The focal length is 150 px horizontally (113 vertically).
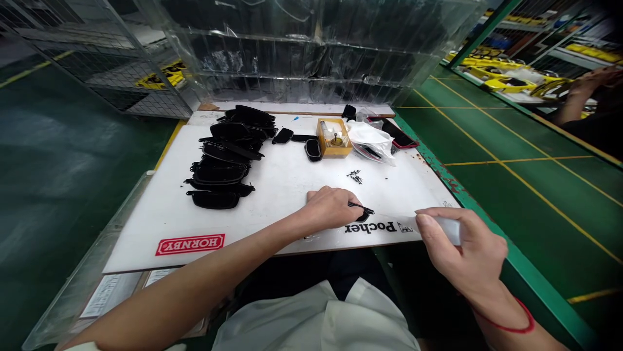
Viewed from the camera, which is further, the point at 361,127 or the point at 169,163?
the point at 361,127

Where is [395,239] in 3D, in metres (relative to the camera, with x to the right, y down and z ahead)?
(0.150, 0.146, 0.260)

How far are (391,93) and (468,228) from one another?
54.8cm

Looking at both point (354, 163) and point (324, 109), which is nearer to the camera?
point (354, 163)

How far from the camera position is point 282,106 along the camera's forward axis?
1.532ft

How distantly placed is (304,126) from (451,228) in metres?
0.399

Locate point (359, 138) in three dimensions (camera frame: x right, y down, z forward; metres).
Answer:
(0.116, -0.111, 0.343)

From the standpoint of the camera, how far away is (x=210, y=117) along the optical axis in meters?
0.405

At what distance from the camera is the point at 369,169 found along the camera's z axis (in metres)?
0.346

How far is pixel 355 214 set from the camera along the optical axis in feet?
0.679

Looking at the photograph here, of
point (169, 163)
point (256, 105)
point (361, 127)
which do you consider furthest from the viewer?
point (256, 105)

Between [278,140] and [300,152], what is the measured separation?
6.9 cm

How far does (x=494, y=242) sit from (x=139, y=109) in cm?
212.1

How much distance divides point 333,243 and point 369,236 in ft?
0.214

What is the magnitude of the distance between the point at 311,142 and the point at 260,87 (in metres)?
0.271

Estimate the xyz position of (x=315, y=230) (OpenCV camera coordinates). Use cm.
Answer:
(0.7, 8.4, 17.2)

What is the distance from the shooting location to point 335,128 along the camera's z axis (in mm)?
367

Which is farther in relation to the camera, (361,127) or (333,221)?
(361,127)

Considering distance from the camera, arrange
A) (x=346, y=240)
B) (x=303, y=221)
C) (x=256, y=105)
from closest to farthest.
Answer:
(x=303, y=221), (x=346, y=240), (x=256, y=105)

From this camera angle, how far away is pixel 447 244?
0.506 feet

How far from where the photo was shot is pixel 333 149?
0.316 metres

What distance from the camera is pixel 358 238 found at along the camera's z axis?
9.94 inches

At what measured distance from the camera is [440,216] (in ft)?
0.545
